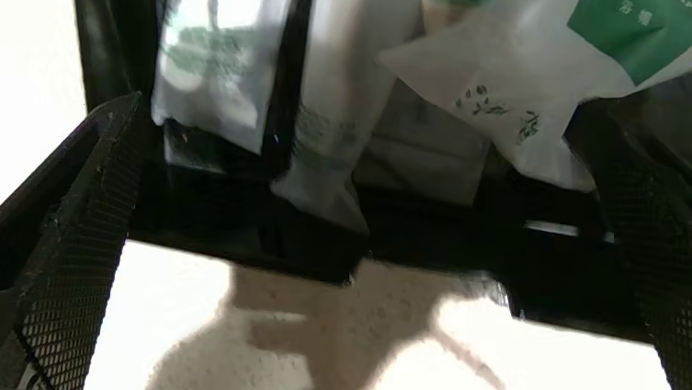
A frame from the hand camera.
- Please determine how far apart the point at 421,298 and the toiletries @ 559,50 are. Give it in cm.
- Just about 11.5 centimetres.
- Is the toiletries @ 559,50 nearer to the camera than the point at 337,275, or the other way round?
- Looks like the toiletries @ 559,50.
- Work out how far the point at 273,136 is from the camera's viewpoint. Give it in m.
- It's about 0.192 metres away.
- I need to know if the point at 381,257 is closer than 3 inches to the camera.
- no
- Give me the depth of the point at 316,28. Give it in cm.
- I'd estimate 16.1 centimetres.
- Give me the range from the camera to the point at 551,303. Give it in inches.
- Somewhere near 6.4 inches.
